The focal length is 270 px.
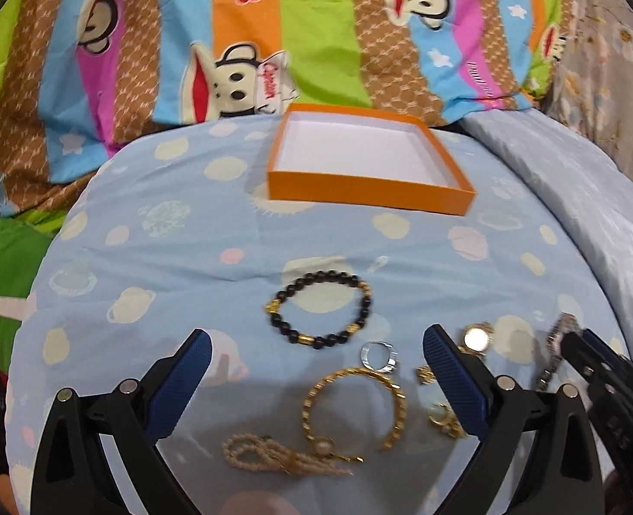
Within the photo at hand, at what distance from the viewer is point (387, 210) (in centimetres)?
24.4

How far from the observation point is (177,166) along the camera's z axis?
27.6cm

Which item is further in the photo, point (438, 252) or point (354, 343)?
point (438, 252)

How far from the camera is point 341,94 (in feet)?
1.360

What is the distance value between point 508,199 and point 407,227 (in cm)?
19.2

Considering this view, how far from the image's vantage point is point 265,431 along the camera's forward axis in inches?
4.85

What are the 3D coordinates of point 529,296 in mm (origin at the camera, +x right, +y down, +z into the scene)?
(197, 37, 186)

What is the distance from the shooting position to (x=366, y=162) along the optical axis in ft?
0.985

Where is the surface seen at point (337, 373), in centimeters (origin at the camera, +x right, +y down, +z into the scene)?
(1.3, 6.9, 14.8)

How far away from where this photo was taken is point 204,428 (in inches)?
4.71

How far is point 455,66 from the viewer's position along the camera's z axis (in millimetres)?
436

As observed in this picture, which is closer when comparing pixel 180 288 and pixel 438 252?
pixel 180 288

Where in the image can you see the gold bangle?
(353, 408)

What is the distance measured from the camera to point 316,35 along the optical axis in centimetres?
36.8

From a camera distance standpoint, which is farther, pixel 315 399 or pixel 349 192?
pixel 349 192

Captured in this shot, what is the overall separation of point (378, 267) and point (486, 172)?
0.278m

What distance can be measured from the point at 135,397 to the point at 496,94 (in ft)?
2.585

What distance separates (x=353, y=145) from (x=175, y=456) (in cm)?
36.6
